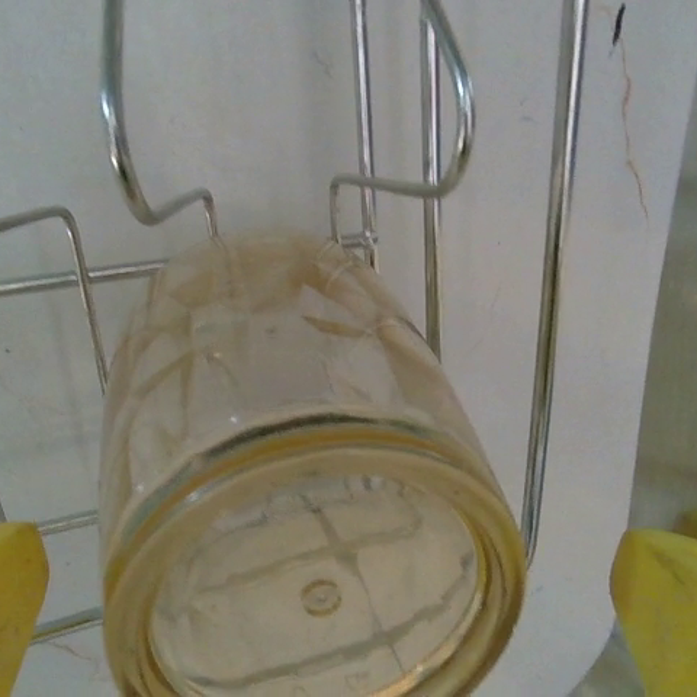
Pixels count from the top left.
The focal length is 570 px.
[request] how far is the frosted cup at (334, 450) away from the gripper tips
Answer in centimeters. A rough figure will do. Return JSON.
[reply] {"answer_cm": 4}
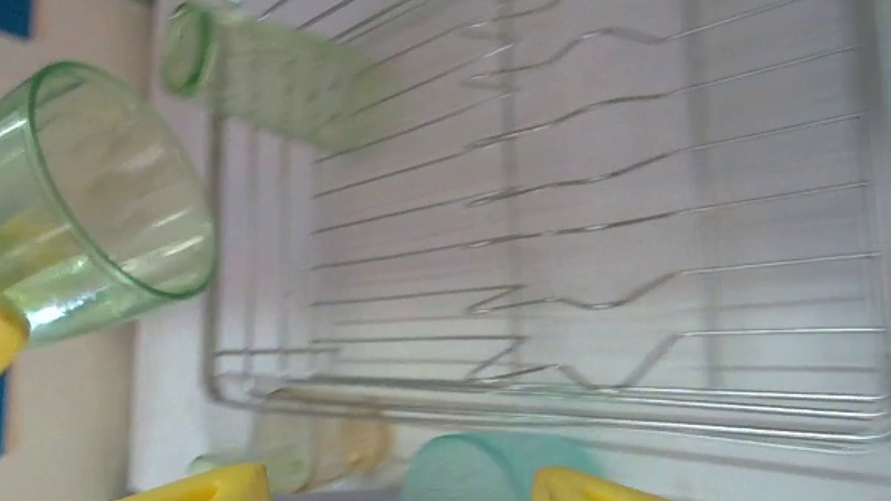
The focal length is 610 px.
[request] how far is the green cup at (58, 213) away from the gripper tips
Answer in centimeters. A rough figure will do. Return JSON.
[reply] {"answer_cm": 14}
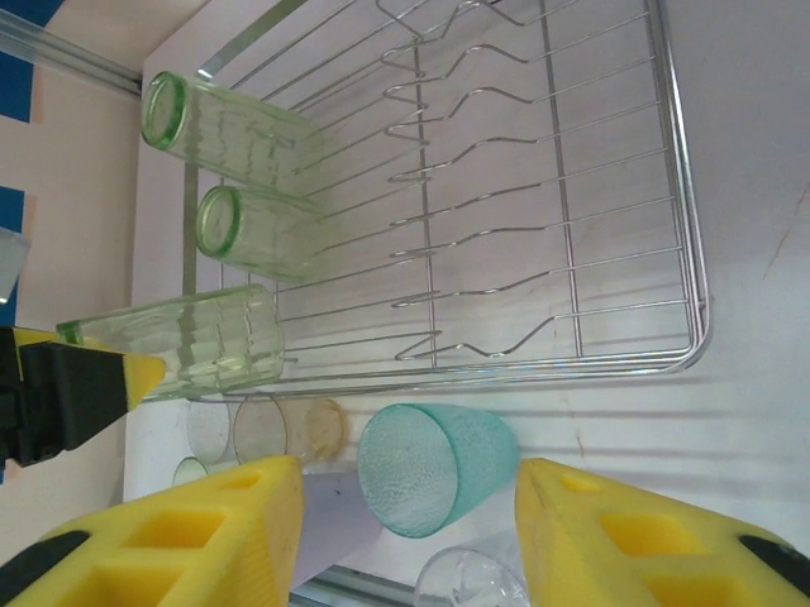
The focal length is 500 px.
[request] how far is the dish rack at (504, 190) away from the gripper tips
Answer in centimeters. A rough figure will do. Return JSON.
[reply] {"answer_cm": 32}
